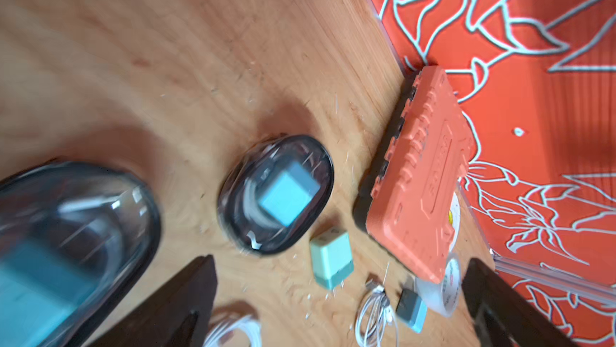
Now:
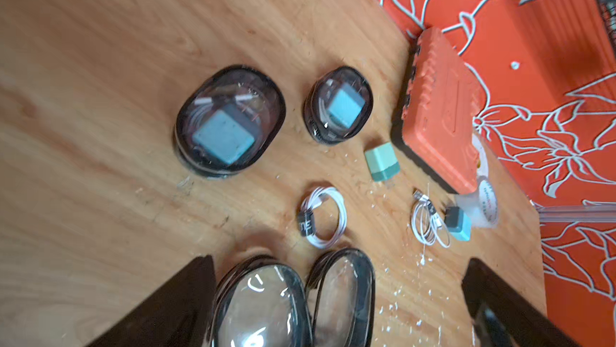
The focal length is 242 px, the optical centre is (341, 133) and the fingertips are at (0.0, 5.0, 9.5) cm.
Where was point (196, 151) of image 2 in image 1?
out of view
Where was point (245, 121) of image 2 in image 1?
[60, 274]
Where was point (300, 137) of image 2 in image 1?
[205, 239]
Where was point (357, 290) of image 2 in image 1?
out of view
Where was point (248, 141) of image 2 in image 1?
[53, 320]
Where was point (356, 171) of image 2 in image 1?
[292, 272]
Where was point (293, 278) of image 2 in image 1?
out of view
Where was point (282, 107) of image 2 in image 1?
[153, 235]
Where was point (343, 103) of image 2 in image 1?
[285, 192]
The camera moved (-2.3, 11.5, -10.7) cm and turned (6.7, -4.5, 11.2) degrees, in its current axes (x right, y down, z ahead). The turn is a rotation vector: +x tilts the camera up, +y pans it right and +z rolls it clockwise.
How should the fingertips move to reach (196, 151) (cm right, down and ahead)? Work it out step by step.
Same point in image 1: out of view, so can't triangulate
Depth by eye: about 19.5 cm
Right of the camera = (x - centre x) * depth / focal length = (196 - 341) * 19.5 / 242 = -11.7 cm
Down from the camera = (y - centre y) * depth / focal length = (151 - 133) * 19.5 / 242 = 1.5 cm
From the fingertips = (right, down, depth) - fingertips = (-11.7, 1.5, 19.5) - (0.0, 5.0, 9.5) = (-11.7, -3.5, 10.0) cm
Is that point where the fingertips would close? no
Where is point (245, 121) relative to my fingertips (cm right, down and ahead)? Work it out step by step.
Same point in image 1: (60, 274)
Lens distortion: small
Corrected for the turn = (60, 274) rotated by (-6.7, 4.5, -11.2) degrees = (113, 353)
Parallax in y = 353 - 121 = 232 px
Pixels from centre = 353 - 133 = 220 px
Depth = (focal length * move down - pixels from centre * move ahead) / parallax = (242 * 11.5 - 220 * (-10.7)) / 232 = (2783 - (-2354)) / 232 = 5137 / 232 = 22.1 cm
Right of the camera = (x - centre x) * depth / focal length = (245 - 341) * 22.1 / 242 = -8.8 cm
Down from the camera = (y - centre y) * depth / focal length = (121 - 133) * 22.1 / 242 = -1.1 cm
From the fingertips = (right, down, depth) - fingertips = (-8.8, -1.1, 22.1) - (0.0, 5.0, 9.5) = (-8.8, -6.1, 12.6) cm
Is that point where the fingertips would close? no
